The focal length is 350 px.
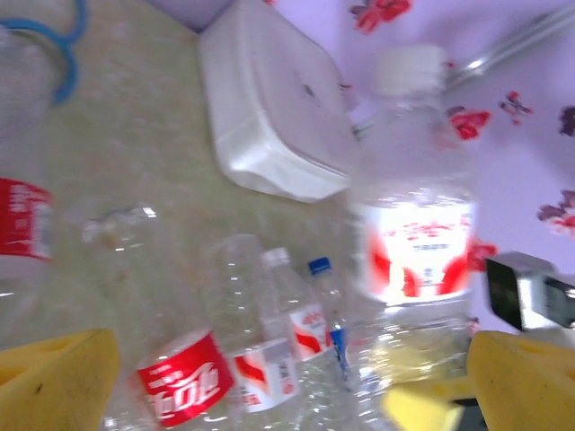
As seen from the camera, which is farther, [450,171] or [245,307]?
[245,307]

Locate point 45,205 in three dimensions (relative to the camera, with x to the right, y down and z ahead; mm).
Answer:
(-150, -6, 217)

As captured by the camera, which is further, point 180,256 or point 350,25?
point 350,25

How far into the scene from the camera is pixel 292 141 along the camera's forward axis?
1.365 feet

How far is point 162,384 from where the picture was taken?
246 mm

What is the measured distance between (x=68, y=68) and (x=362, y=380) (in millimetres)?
357

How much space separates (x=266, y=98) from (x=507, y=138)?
54.2 centimetres

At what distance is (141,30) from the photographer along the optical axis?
0.42 m

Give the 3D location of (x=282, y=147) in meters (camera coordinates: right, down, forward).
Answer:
(-0.006, -0.076, 0.399)

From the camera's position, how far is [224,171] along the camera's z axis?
439 mm

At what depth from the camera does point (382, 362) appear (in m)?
0.20

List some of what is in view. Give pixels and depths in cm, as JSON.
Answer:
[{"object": "red-labelled bottle", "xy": [184, 386], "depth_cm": 24.5}, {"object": "white-capped bottle", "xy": [413, 224], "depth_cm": 16.2}]

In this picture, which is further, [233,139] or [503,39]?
[503,39]

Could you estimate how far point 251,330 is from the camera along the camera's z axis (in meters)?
0.39

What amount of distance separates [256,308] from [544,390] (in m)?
0.35

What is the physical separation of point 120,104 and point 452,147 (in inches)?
12.72

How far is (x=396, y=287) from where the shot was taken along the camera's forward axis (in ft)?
0.57

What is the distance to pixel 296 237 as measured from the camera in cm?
51.6
